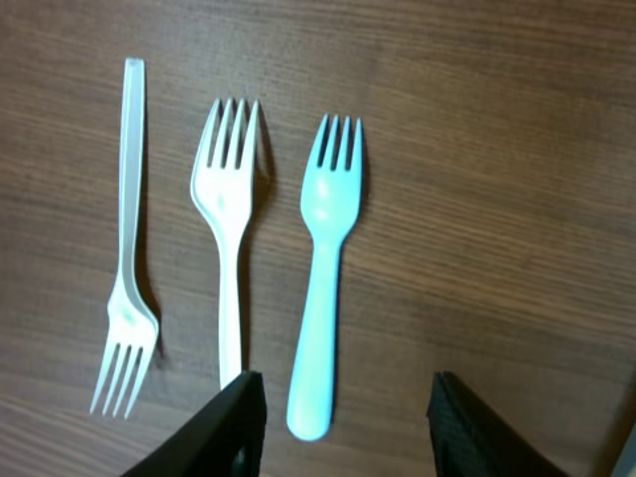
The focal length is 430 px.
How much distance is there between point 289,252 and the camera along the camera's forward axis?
20.5 cm

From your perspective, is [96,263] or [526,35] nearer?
[526,35]

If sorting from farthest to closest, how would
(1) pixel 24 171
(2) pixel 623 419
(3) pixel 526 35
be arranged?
(1) pixel 24 171, (2) pixel 623 419, (3) pixel 526 35

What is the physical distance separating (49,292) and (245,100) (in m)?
0.146

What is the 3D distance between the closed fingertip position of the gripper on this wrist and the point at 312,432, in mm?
136

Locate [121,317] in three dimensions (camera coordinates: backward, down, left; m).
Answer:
(-0.225, 0.040, 0.099)

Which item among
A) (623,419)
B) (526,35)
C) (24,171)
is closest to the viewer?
(526,35)

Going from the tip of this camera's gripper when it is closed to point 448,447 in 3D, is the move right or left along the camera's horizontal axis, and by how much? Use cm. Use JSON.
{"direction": "right", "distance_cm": 1.8}

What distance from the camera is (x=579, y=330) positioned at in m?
0.186

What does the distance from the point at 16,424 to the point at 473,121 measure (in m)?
0.294

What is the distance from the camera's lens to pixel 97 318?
0.760 ft

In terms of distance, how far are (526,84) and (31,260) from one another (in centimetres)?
25.3

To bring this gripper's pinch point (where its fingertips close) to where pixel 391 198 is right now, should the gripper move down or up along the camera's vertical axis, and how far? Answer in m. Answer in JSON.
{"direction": "up", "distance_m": 0.052}

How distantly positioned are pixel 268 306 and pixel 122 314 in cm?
7.5

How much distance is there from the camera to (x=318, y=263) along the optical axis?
199 millimetres

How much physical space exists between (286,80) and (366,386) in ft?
0.488

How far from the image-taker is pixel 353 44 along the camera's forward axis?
0.593ft

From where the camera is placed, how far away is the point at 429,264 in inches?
7.61

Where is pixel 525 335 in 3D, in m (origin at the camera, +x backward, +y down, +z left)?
(-0.191, 0.045, -0.096)

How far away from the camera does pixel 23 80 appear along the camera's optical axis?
21.3cm

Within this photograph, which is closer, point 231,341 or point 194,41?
point 194,41

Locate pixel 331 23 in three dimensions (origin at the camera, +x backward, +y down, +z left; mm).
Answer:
(-181, -91, -6)

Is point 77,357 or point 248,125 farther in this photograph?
point 77,357

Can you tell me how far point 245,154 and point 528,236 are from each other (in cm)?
12.8

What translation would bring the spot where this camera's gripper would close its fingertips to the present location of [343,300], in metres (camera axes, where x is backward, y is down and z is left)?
(-0.110, -0.005, -0.006)

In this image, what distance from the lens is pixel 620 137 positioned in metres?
0.167

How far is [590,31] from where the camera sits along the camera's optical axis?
162 millimetres
